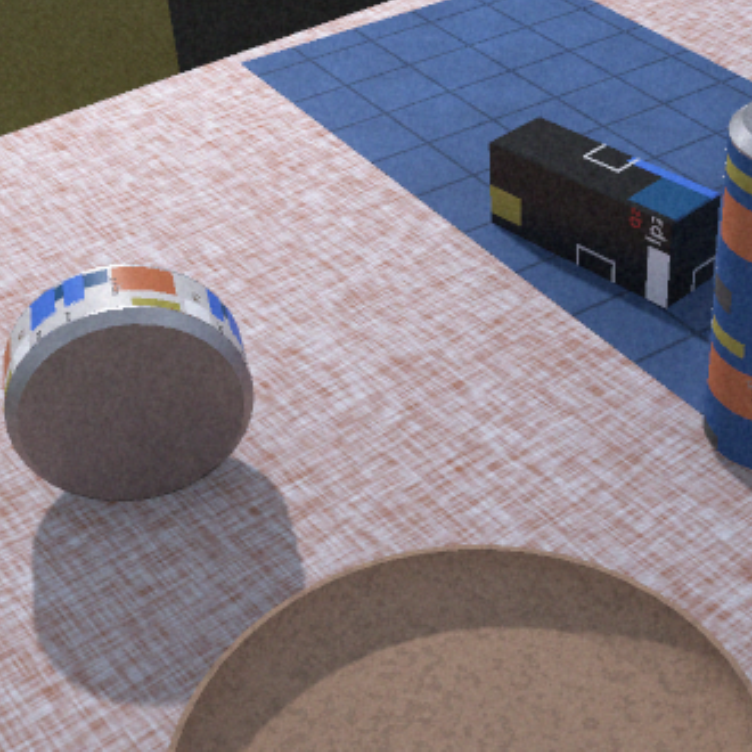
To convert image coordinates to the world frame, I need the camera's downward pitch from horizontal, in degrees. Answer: 38 degrees.
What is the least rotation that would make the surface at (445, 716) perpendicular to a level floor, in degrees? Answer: 90 degrees.
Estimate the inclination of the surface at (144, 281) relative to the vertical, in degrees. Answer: 73 degrees.
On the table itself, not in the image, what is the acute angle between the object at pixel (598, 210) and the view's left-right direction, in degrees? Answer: 48 degrees.
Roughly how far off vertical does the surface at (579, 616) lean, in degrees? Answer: 60 degrees.
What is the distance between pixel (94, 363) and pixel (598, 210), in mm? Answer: 232 millimeters.
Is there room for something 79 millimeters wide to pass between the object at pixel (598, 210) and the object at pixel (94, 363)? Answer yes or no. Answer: Yes.
